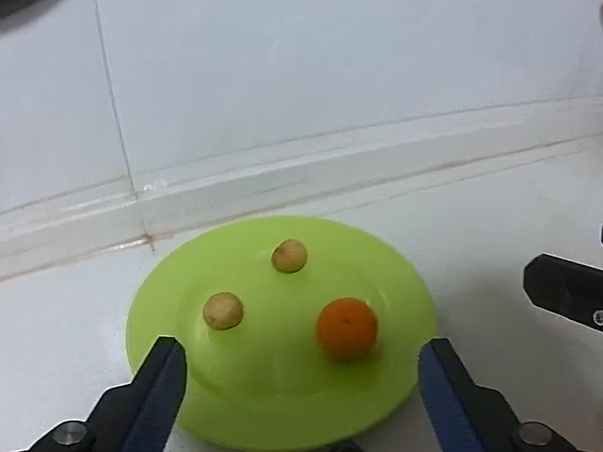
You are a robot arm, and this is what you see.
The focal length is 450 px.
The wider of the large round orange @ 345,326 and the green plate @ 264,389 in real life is the green plate.
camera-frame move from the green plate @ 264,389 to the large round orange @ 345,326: 2.0 in to the right, 1.6 in up and 0.1 in forward
